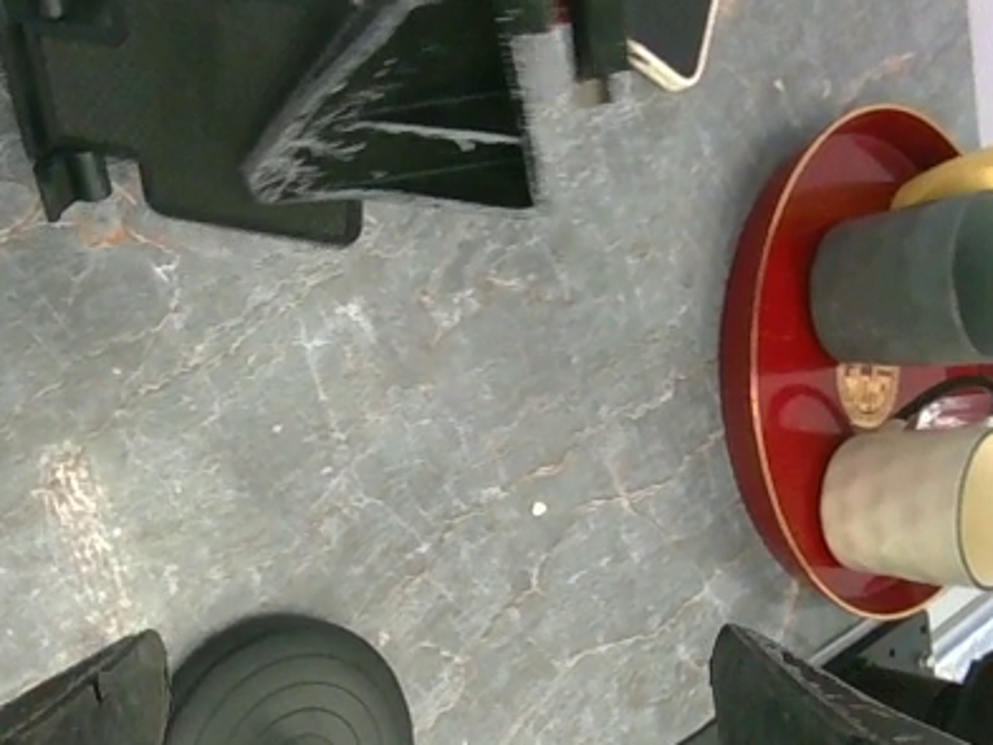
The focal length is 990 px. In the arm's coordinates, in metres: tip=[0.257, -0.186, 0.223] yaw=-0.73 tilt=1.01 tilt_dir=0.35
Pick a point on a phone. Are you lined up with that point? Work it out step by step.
Phone: at (673, 16)
Going straight down, the gripper lands at: (55, 558)
Gap right in the image ≈ 0.284 m
Gap up in the image ≈ 0.246 m
Image right, in the arm's axes = (cos(yaw), sin(yaw)) = (cos(-0.73), sin(-0.73)) = (0.745, -0.667)
Image up, in the arm's axes = (-sin(yaw), cos(yaw)) = (0.667, 0.745)
Move = gap right × image right + gap up × image up = 0.284 × (0.745, -0.667) + 0.246 × (0.667, 0.745) = (0.376, -0.006) m
Goal = tip + move = (0.257, -0.186) + (0.376, -0.006) = (0.633, -0.192) m
Length of the move = √(0.376² + (-0.006)²) = 0.376 m
Lined up (within 0.02 m)? 0.376 ≥ 0.02, so no
